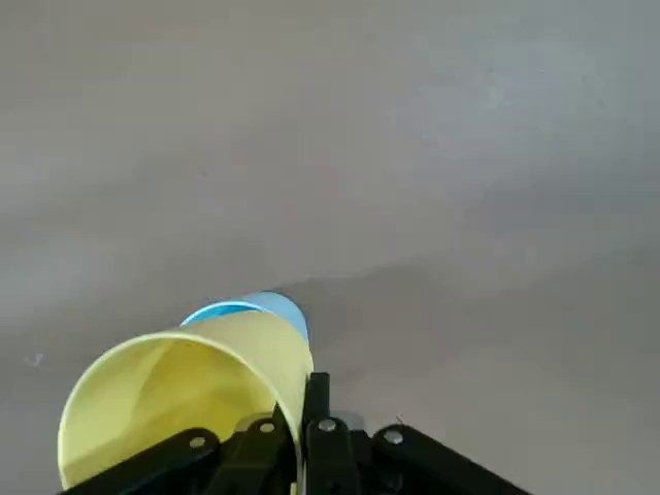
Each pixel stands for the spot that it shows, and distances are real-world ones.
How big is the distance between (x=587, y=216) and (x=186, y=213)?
281 millimetres

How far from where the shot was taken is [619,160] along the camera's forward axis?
0.887ft

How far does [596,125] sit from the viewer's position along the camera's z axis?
269 mm

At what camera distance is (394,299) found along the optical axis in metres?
0.284

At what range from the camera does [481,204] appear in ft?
0.907

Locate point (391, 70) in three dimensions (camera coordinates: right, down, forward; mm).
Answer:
(41, -122, 272)

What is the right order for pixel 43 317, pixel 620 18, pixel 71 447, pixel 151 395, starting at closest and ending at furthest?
pixel 71 447 → pixel 151 395 → pixel 620 18 → pixel 43 317

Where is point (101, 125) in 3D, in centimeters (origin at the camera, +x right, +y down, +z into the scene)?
(-16.5, -8.9, 28.4)

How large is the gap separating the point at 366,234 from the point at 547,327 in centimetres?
14.4

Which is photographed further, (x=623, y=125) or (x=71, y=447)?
(x=623, y=125)

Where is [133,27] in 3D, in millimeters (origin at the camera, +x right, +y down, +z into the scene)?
(-139, -156, 278)

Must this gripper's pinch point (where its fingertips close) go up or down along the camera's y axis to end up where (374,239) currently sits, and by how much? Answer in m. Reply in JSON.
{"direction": "up", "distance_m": 0.061}

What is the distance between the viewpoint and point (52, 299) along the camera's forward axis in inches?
11.62

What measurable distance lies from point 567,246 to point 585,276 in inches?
0.97

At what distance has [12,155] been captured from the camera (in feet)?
0.947

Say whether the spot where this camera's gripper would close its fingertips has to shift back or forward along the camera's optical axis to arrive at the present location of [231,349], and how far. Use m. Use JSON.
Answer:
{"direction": "back", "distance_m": 0.040}

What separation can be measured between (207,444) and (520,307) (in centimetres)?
24.3

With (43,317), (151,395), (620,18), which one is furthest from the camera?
(43,317)

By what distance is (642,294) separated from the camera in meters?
0.276

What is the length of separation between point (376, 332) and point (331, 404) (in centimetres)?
6.3

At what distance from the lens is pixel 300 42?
27.3 centimetres

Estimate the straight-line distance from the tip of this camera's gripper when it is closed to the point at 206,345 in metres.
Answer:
0.054

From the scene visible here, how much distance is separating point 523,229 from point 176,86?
10.34 inches

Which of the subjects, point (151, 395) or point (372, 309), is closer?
point (151, 395)

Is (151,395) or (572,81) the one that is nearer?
(151,395)

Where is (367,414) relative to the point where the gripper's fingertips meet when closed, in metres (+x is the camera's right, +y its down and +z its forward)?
(0.035, 0.066, 0.135)

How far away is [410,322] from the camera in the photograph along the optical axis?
284mm
